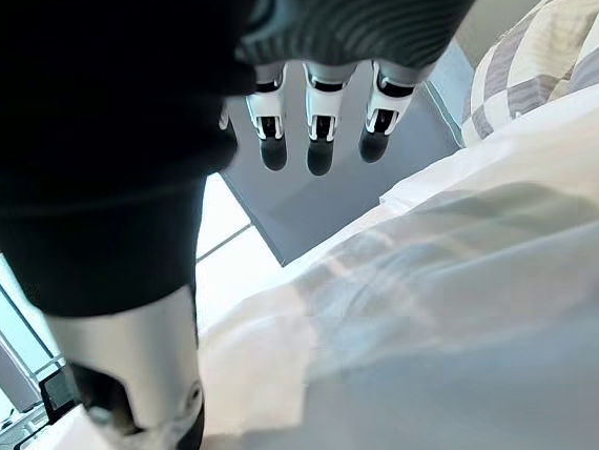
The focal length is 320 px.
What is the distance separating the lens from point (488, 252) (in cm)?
13.0

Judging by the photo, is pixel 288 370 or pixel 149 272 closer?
pixel 149 272

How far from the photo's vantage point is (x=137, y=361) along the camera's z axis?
6.2cm

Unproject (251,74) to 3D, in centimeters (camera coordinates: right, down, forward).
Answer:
(-0.8, -2.5, 5.6)

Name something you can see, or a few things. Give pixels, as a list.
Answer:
- checked quilt [561, 53]

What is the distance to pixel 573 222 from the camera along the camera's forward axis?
0.122m

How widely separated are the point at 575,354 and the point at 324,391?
6.4 centimetres

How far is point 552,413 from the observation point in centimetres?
6.6

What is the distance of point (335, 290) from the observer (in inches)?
6.31

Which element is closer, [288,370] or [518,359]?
[518,359]

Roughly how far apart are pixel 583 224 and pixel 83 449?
23.2cm

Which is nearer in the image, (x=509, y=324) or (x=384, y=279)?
(x=509, y=324)

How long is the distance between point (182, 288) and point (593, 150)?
0.648 ft

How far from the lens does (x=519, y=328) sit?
8.6cm

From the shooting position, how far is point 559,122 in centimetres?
25.4

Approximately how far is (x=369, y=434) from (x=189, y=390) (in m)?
0.045

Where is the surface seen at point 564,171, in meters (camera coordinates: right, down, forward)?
(0.126, -0.025, 0.158)

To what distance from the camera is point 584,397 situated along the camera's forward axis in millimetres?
66
